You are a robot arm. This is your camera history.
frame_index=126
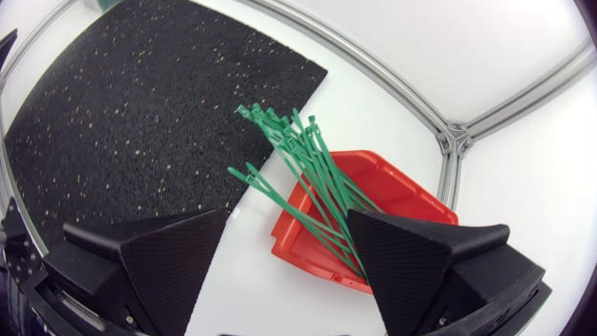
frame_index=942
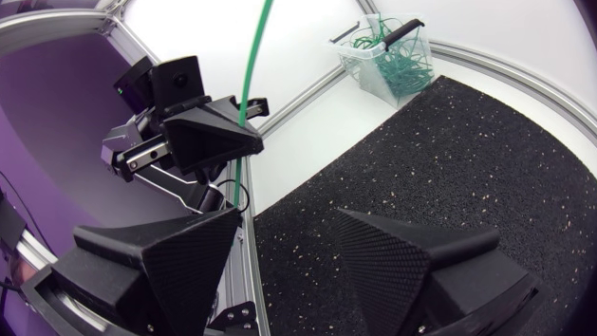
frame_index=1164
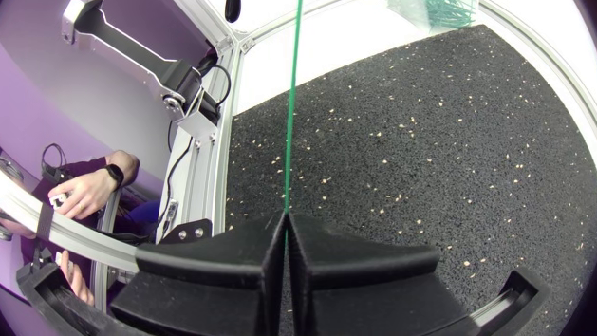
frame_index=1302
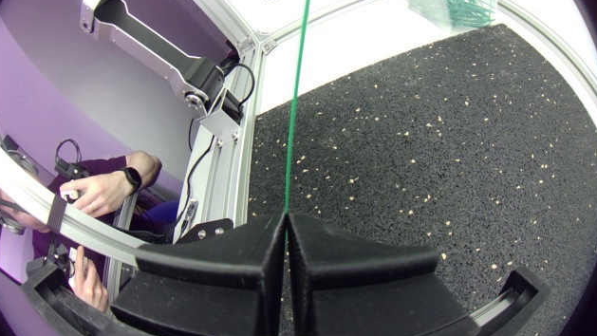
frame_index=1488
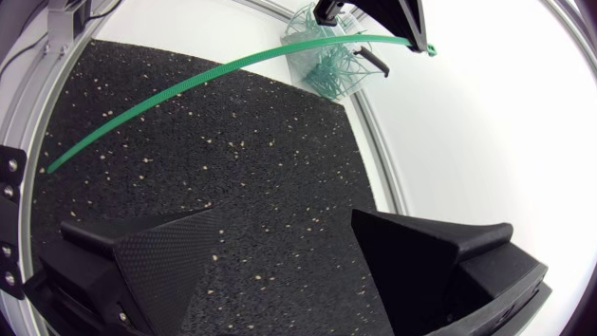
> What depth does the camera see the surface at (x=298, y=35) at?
45.7 cm or so.
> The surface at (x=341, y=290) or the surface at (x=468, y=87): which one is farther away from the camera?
That's the surface at (x=468, y=87).
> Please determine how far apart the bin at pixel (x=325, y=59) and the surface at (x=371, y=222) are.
They're about 38.2 cm apart.
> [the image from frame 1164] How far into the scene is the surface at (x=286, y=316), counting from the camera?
I'd estimate 20.1 cm.
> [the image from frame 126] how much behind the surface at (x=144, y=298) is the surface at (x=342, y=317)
About 24.3 cm.
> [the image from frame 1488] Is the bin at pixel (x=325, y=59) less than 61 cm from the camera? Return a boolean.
true
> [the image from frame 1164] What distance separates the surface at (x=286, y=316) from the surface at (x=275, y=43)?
I get 63.0 cm.
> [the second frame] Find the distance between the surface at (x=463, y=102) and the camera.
The depth is 32.8 cm.
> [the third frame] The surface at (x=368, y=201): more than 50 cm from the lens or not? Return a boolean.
false
